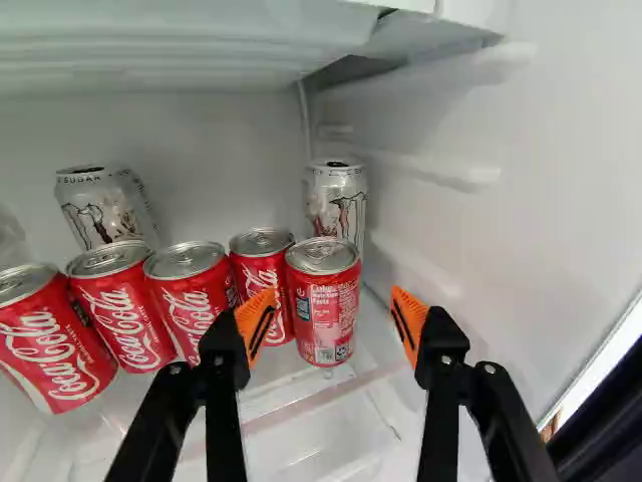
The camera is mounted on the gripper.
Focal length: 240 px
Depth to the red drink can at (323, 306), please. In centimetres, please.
18 centimetres.
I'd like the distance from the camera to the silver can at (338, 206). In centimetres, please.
22 centimetres.
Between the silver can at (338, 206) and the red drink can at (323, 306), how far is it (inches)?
4 inches.
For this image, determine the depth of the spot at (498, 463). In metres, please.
0.09 metres.
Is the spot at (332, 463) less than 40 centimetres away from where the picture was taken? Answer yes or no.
Yes.
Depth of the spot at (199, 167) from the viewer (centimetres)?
32 centimetres.
